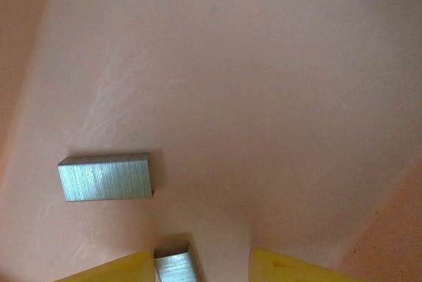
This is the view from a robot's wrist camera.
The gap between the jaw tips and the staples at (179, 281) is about 1.4 cm.
